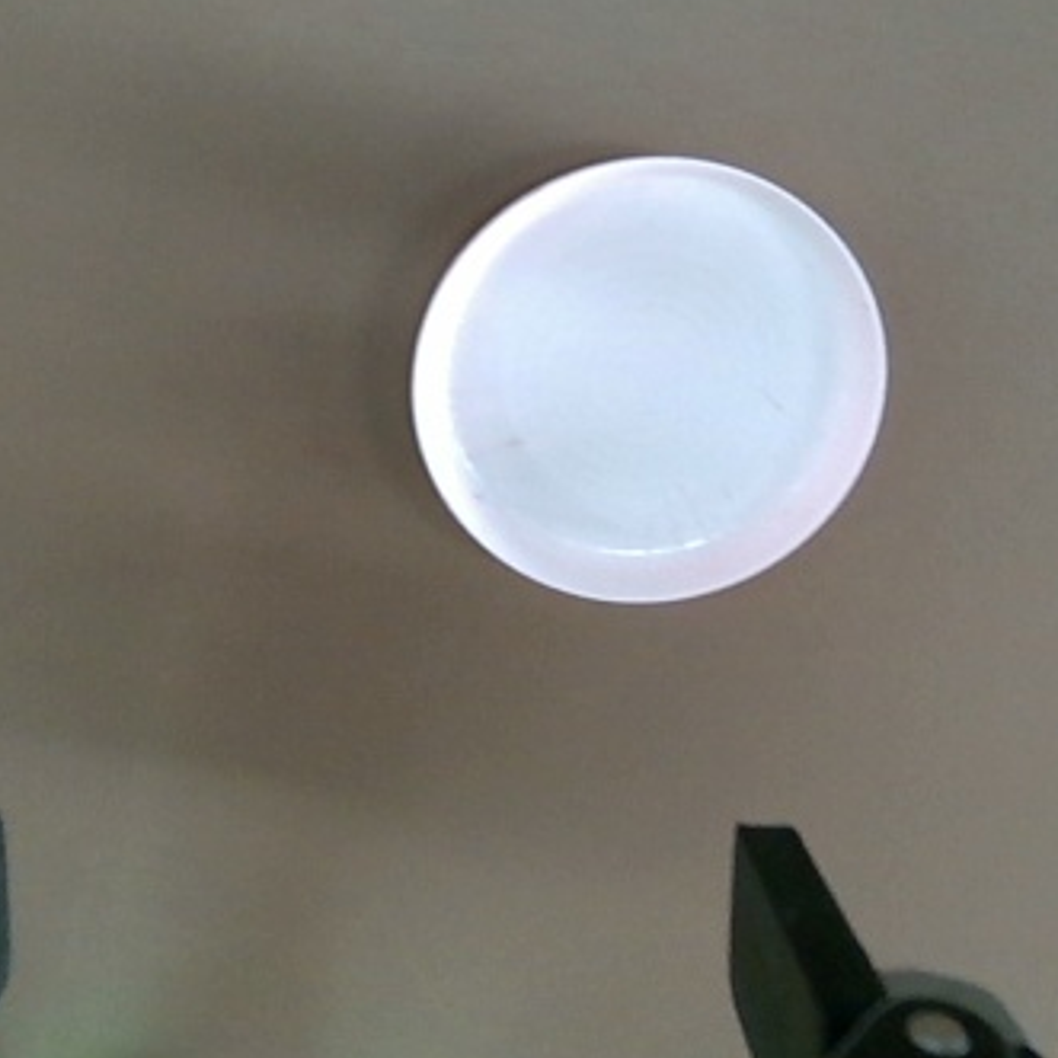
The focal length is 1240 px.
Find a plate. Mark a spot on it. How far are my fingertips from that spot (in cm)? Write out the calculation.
Where the fingertips would meet: pixel (380, 852), depth ≈ 16.4 cm
Plate: pixel (650, 365), depth ≈ 50.0 cm
Ahead = object depth - fingertip depth = 50.0 - 16.4 = 33.6 cm
Right of the fingertips ≈ 8.7 cm
Down from the fingertips ≈ -7.4 cm
Straight-line distance = √(ahead² + right² + down²) = √(33.6² + 8.7² + (-7.4)²) = 35.5 cm
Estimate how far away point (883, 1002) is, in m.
0.115
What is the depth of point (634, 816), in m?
0.577
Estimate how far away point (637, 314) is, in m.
0.493
